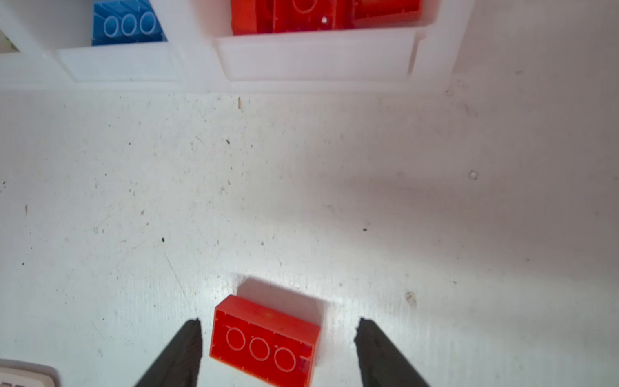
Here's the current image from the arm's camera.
| the spot at (36, 165) compared to the white worktop seen at (493, 211), nearer | white worktop seen at (493, 211) |
| which farther the red studded brick seen at (263, 347) vs the spot at (25, 136) | spot at (25, 136) |
| the white worktop seen at (493, 211) → the red studded brick seen at (263, 347) length (inches) | 5.6 |
